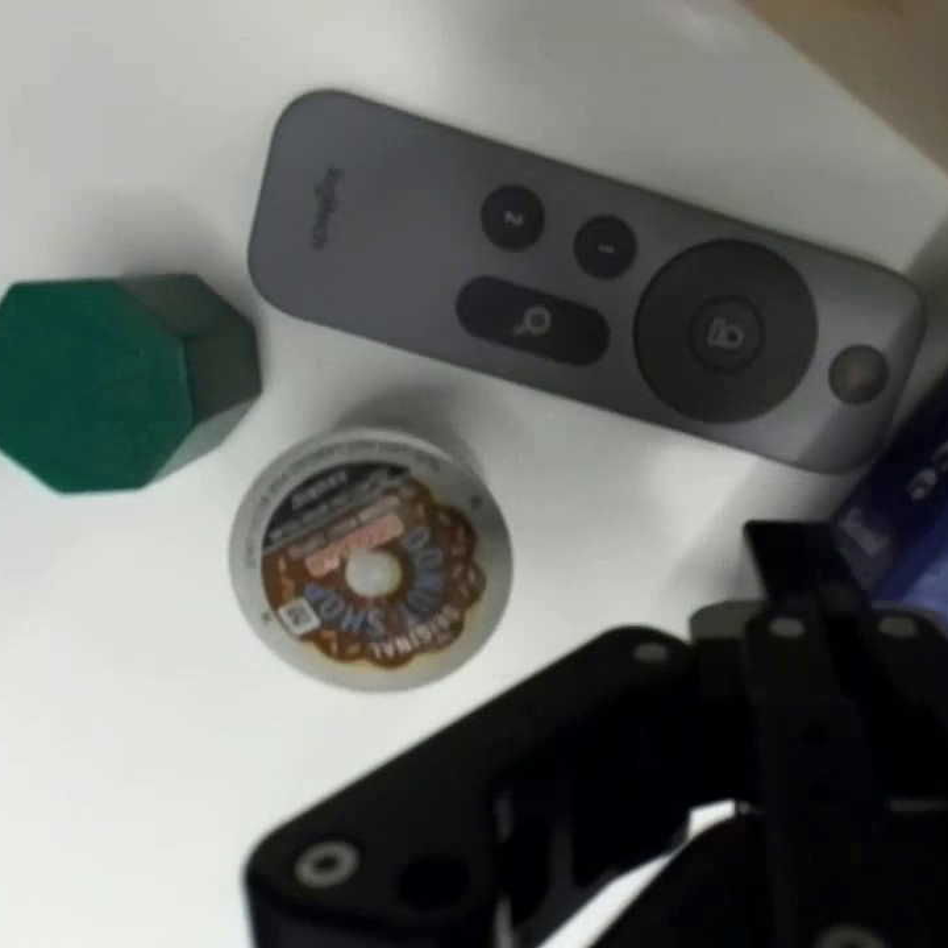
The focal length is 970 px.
[request] Would a robot that believes the remote is further right than the green block at pixel (115, 360) in this view be mistaken?
[reply] no
[request] If a laser pointer's dot moved from the remote to the green block at pixel (115, 360) on a screen displaying this picture, would it travel left or right?
[reply] left
